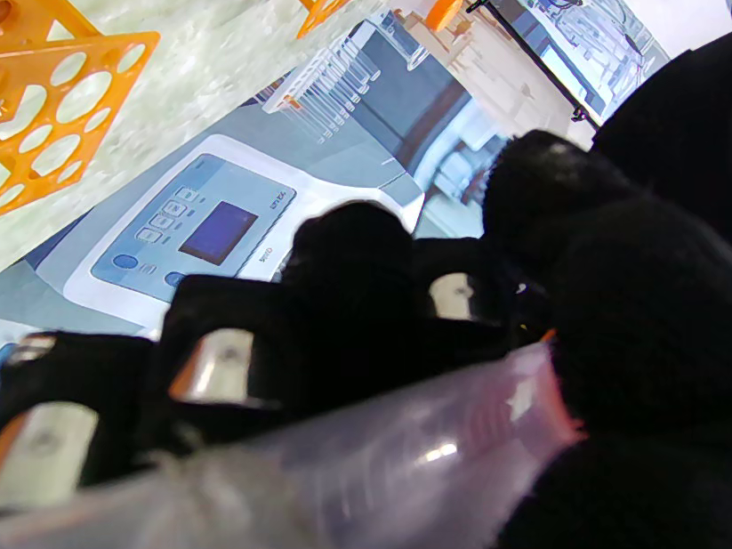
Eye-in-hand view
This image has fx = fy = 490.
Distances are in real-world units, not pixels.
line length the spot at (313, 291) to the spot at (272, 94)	39.9 in
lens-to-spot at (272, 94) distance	39.6 in
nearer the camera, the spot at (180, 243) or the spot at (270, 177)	the spot at (180, 243)
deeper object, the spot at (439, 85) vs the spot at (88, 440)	the spot at (439, 85)
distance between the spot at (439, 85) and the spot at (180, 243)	35.0 in
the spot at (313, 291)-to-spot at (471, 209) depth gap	47.5 in
